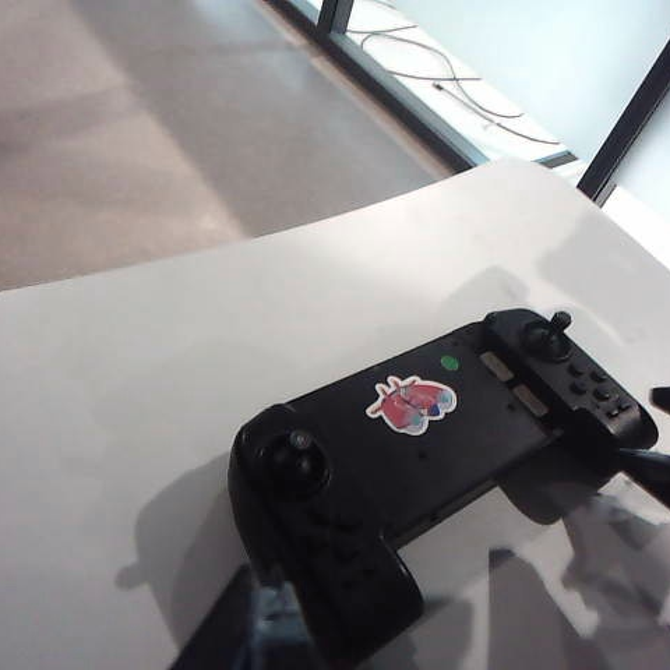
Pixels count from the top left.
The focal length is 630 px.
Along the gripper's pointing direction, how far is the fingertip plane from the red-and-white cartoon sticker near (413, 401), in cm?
19.7 centimetres

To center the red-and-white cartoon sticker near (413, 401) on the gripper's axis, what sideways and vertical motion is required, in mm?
55 millimetres to the right and 103 millimetres down

